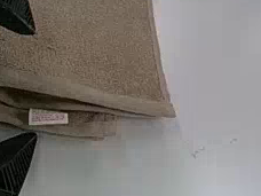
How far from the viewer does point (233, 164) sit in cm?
25.0

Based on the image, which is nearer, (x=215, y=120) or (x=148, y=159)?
(x=148, y=159)

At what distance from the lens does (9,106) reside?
20.0 centimetres

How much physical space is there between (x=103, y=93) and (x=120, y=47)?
2.60 inches

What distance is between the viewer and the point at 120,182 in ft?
0.665

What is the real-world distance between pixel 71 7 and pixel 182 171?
0.662 ft

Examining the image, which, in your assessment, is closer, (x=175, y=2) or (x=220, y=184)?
(x=220, y=184)

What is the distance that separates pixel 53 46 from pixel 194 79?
0.523 ft

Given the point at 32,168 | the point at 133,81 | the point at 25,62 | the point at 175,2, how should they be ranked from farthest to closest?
1. the point at 175,2
2. the point at 133,81
3. the point at 25,62
4. the point at 32,168

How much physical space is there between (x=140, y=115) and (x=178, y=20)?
0.171 metres

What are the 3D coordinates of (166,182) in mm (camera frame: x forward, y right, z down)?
(216, 31, 72)

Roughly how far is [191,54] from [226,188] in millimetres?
156

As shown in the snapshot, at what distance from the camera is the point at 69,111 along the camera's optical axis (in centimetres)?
21.4

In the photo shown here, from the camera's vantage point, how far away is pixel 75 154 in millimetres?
201

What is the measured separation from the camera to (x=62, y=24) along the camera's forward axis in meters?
0.249

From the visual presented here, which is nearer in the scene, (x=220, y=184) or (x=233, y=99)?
(x=220, y=184)

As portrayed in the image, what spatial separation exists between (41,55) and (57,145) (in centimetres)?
8.2

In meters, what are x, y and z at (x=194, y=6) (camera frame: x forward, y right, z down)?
(0.362, 0.096, -0.137)

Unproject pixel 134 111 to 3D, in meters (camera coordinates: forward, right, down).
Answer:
(0.220, 0.003, 0.012)

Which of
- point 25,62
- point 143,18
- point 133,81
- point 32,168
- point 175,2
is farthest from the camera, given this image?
point 175,2

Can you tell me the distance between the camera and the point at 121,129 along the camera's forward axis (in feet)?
0.740

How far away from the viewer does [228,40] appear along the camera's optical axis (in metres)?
0.349

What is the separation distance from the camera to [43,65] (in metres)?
0.216
